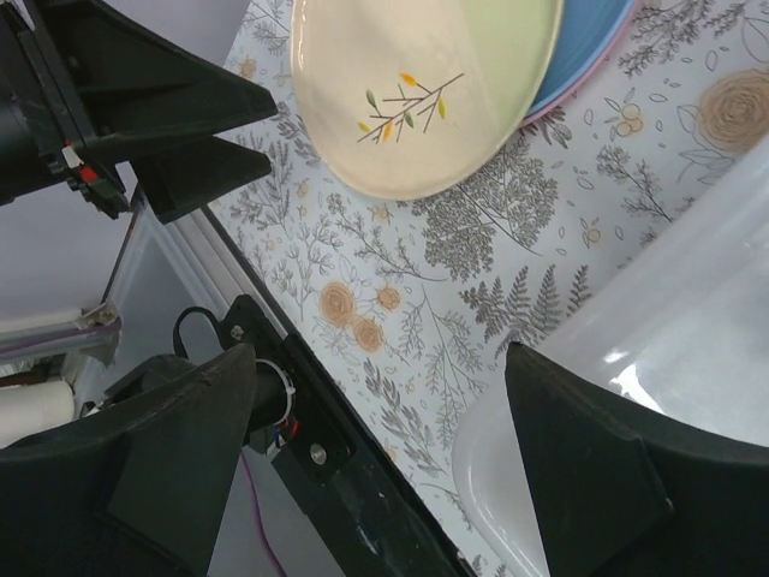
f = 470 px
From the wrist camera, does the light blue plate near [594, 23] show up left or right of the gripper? Right, I think.
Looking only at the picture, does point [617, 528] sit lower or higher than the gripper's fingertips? Point [617, 528] is lower in the picture.
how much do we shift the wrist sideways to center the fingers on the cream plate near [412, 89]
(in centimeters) Close to 1.8 cm to the right.
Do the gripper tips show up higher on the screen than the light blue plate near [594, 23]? No.
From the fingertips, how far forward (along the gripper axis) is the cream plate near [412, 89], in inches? Close to 8.3 in.
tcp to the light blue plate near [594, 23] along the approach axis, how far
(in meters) The light blue plate near [594, 23] is 0.197 m ahead.
